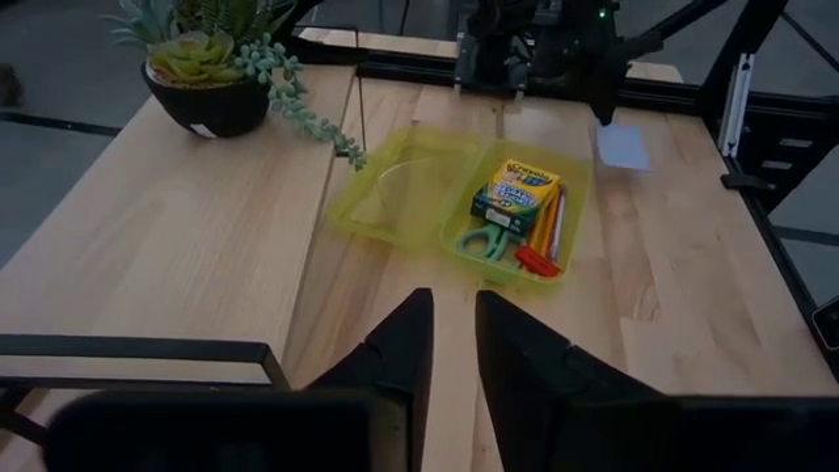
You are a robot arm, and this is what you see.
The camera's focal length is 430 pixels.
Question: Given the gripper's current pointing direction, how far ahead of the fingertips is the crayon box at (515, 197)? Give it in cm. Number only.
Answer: 39.7

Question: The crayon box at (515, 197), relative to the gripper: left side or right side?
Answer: right

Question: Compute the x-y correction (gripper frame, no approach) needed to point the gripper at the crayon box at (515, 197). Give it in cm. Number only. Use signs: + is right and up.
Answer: 10.0, -7.0

